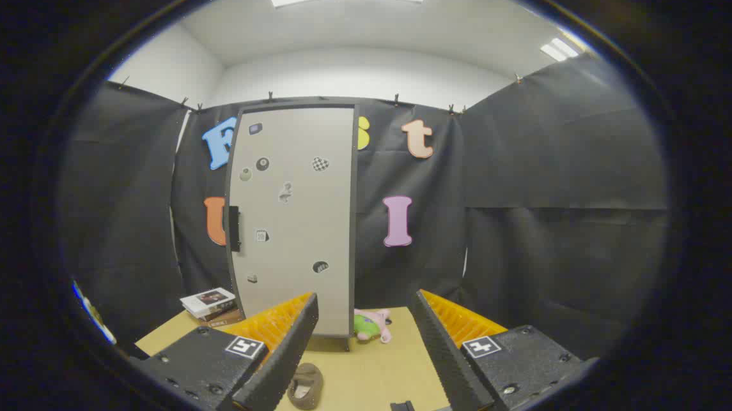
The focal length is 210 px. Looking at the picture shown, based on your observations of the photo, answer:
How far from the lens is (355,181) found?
1.878ft

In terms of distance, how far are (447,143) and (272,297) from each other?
134.1cm

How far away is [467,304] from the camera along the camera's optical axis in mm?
1057

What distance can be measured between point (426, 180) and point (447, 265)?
24.42 inches

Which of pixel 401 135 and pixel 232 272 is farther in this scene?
pixel 401 135

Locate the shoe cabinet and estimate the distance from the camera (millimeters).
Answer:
(294,217), 550 millimeters

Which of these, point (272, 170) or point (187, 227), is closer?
point (272, 170)

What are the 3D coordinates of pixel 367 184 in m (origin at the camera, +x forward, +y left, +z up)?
(1.207, -0.008, 0.143)

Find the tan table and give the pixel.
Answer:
(367, 378)

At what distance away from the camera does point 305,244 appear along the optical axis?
55.2cm

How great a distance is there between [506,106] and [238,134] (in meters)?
1.283

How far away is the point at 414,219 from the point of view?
1243mm

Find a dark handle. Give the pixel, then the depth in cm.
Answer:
(234,228), 50.8 cm

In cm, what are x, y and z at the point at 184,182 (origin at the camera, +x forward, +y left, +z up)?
(98.9, 119.0, 20.4)

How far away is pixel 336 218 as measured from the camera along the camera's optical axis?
563 mm

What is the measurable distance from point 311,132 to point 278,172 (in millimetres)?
164

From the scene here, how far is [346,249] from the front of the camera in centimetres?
56.4

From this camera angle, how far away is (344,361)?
48.6 cm

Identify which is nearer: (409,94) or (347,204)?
(347,204)

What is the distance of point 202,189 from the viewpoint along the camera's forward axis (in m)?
1.030
